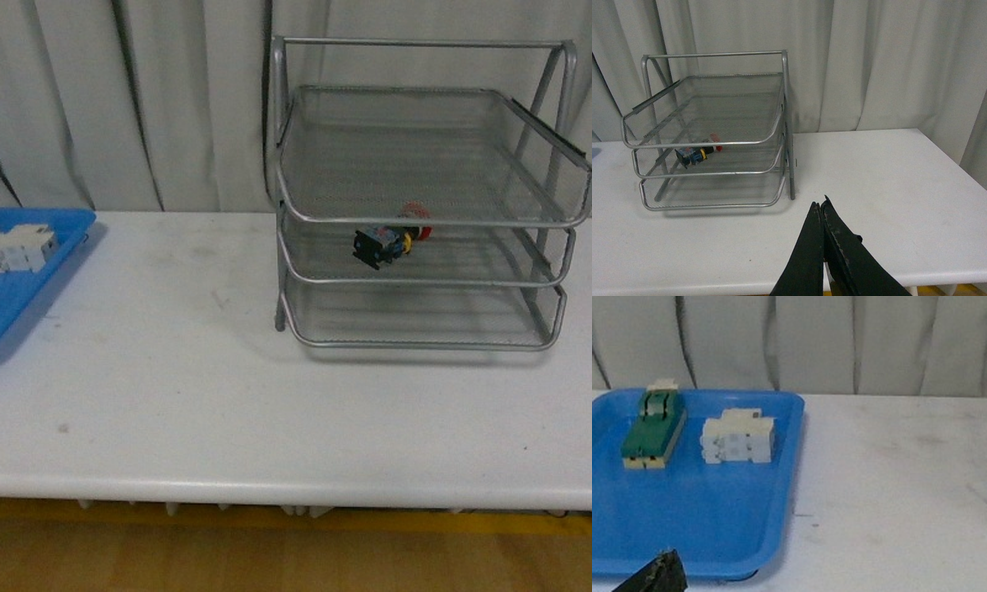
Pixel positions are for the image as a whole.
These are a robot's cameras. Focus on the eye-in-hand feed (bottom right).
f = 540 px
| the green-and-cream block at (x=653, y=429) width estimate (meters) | 0.053 |
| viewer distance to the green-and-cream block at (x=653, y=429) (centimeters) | 60.9 |
